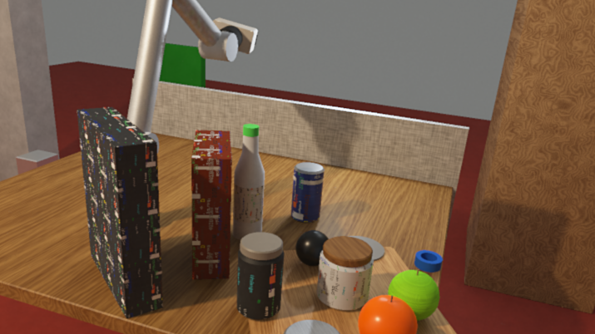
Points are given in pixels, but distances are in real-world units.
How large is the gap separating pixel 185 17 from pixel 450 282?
155.4 centimetres

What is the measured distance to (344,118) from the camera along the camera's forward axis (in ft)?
4.583

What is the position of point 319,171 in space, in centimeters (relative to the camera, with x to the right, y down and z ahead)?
(4.8, 1.0, 104.5)

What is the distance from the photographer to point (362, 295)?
0.782 metres

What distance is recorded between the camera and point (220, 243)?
2.709 feet

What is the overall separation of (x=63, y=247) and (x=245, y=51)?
2.039 ft

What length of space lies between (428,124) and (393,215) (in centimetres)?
31.8

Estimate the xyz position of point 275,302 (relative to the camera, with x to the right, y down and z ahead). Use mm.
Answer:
(-33, 209, 748)

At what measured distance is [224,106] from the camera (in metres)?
1.514

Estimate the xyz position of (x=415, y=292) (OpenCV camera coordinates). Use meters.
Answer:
(0.181, 0.193, 0.741)

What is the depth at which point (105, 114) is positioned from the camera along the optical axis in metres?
0.785

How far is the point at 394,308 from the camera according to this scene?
675mm

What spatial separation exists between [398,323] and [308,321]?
0.129m

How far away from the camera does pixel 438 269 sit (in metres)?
0.921

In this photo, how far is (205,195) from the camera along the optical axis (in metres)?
0.792

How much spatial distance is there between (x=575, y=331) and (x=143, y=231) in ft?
5.616

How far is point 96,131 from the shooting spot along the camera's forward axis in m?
0.709
